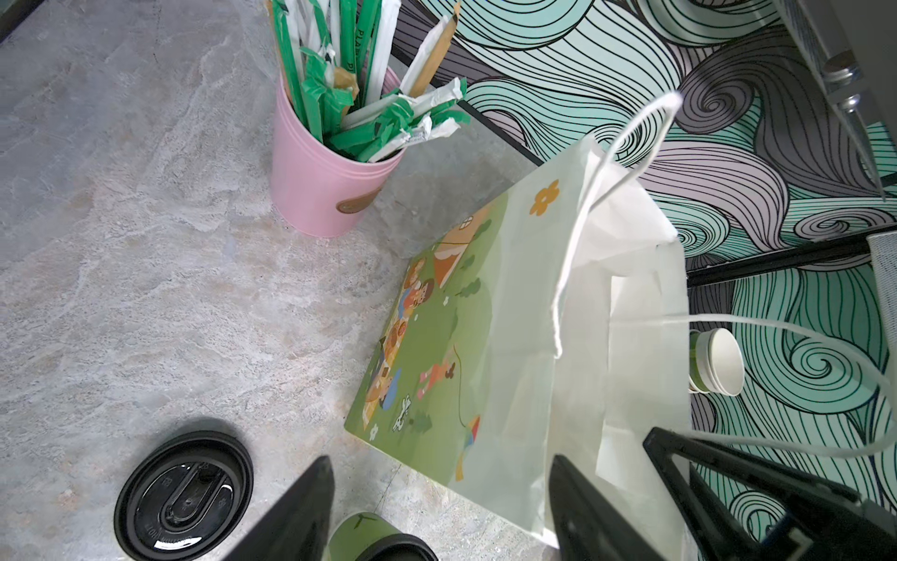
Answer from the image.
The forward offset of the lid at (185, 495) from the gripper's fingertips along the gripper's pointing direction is 9.4cm.
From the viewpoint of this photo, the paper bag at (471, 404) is 17.2cm away.
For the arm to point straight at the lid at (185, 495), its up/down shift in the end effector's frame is 16.0cm down.
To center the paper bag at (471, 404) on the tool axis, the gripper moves 1.8cm right and 4.2cm down.
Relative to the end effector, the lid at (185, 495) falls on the left.
